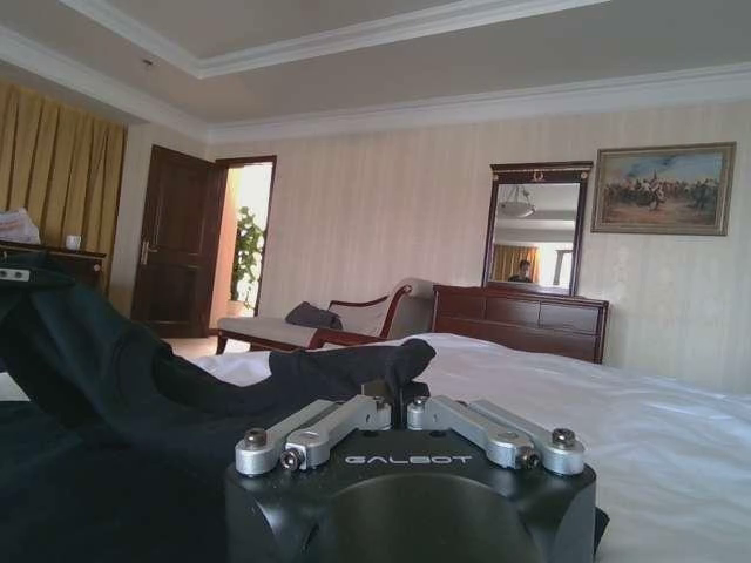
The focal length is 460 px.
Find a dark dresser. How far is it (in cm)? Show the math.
Pixel: (559, 325)
Edges: (435, 307), (604, 332)
Span in pixels = sqrt((604 - 435)^2 + (332 - 307)^2) = 171 px
Real span ≈ 111.9 cm
Distance = focal length * real span / span in pixels = 460 * 111.9 / 171 = 301.0 cm
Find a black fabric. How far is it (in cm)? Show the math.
Pixel: (306, 316)
Edges: (291, 311), (340, 319)
Span in pixels = sqrt((340 - 291)^2 + (319 - 311)^2) = 50 px
Real span ≈ 45.1 cm
Distance = focal length * real span / span in pixels = 460 * 45.1 / 50 = 414.9 cm
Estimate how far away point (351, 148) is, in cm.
441.8
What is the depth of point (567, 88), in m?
3.447
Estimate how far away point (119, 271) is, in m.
4.819
